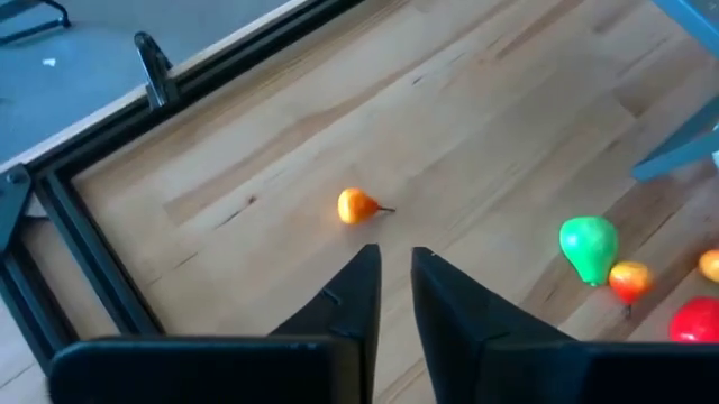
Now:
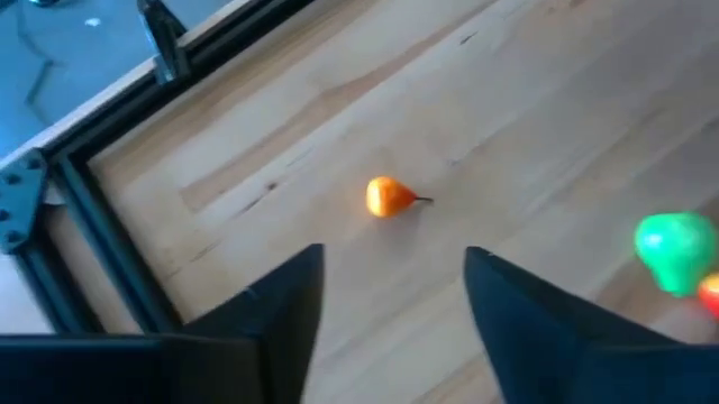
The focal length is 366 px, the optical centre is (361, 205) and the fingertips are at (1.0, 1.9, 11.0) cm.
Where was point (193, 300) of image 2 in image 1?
[173, 304]
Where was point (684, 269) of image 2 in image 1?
[597, 262]
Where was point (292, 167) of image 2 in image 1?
[270, 183]
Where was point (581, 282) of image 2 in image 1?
[519, 276]
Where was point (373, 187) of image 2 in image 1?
[344, 198]
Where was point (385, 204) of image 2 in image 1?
[354, 212]
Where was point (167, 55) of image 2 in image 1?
[158, 84]
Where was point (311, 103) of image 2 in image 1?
[286, 130]
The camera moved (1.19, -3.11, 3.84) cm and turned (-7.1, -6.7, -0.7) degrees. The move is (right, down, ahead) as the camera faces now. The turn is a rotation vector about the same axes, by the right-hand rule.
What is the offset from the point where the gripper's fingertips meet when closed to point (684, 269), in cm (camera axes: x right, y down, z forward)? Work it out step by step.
Match in image 1: (597, 262)
Lens distortion: small
Corrected for the turn = (597, 262) rotated by (7.1, 6.7, 0.7) degrees = (659, 222)
Disparity in y = 222 - 269 = -47 px
Pixels from centre = 222 - 205 = 17 px
Depth = (focal length * move down - pixels from centre * move ahead) / disparity = (366 * (-3.11) - 17 * 3.84) / (-47) = (-1138.26 - 65.28) / (-47) = -1203.54 / (-47) = 25.6 cm
Right of the camera: about 23.0 cm
Down from the camera: about 4.6 cm
Offset = (right, down, depth) - fingertips = (23.0, 4.6, 25.6) - (1.0, 1.9, 11.0) = (22.0, 2.7, 14.6) cm
Between the fingers? no
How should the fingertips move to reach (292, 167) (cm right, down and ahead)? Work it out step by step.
Match in image 1: (270, 183)
Lens distortion: small
Corrected for the turn = (270, 183) rotated by (7.1, 6.7, 0.7) degrees = (314, 137)
Disparity in y = 137 - 167 = -30 px
Pixels from centre = 137 - 205 = -68 px
Depth = (focal length * move down - pixels from centre * move ahead) / disparity = (366 * (-3.11) - (-68) * 3.84) / (-30) = (-1138.26 - (-261.12)) / (-30) = -877.14 / (-30) = 29.2 cm
Right of the camera = (x - centre x) * depth / focal length = (292 - 361) * 29.2 / 366 = -5.5 cm
Down from the camera = (y - centre y) * depth / focal length = (167 - 205) * 29.2 / 366 = -3.0 cm
Offset = (right, down, depth) - fingertips = (-5.5, -3.0, 29.2) - (1.0, 1.9, 11.0) = (-6.5, -4.9, 18.2) cm
Between the fingers? no
